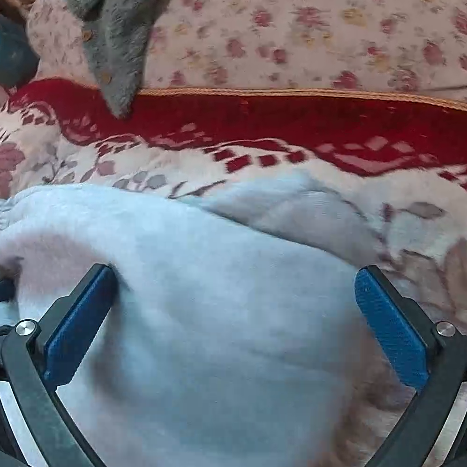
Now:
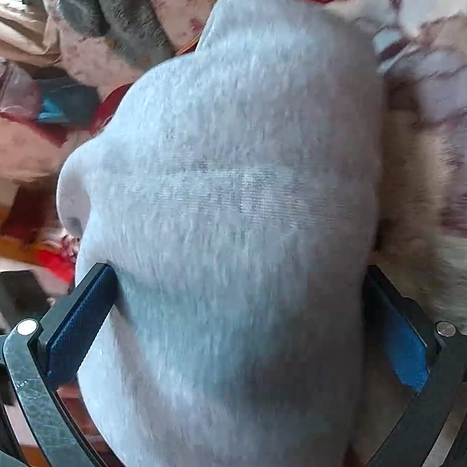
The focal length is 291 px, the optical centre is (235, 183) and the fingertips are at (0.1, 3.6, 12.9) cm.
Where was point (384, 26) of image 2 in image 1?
[370, 228]
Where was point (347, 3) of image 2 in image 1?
[342, 176]
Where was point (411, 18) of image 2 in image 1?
[396, 240]
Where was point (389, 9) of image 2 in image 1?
[380, 214]
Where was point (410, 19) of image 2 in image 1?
[395, 241]
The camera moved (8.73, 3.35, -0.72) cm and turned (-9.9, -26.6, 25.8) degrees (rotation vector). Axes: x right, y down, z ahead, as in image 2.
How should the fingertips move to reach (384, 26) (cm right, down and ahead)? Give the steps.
In image 1: (370, 228)
Lens distortion: large, but it mostly cancels out here
Corrected for the turn = (370, 228) rotated by (9.9, 26.6, -25.8) degrees = (595, 54)
Parallax in x = 595 − 384 = 211 px
Pixels from centre = 595 − 235 = 360 px
Depth = (focal length × move right − pixels from centre × move ahead) ÷ parallax = (291 × 8.73 − 360 × (-0.72)) ÷ 211 = (2540.43 − (-259.2)) ÷ 211 = 2799.63 ÷ 211 = 13.3 cm
Right of the camera ≈ 8.6 cm
Down from the camera ≈ -9.0 cm
From the fingertips = (right, down, depth) − fingertips = (8.6, -9.0, 13.3) − (0.1, 3.6, 12.9) = (8.5, -12.6, 0.4) cm
If I closed now, would that point be between the fingertips? no
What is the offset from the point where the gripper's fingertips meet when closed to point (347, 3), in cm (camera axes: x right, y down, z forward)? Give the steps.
In image 1: (342, 176)
Lens distortion: too large to triangulate
Estimated depth ≈ 18.9 cm
Right of the camera ≈ 9.1 cm
Down from the camera ≈ -14.5 cm
From the fingertips = (right, down, depth) − fingertips = (9.1, -14.5, 18.9) − (0.1, 3.6, 12.9) = (9.0, -18.1, 6.0) cm
If I closed now, would that point be between the fingertips? no
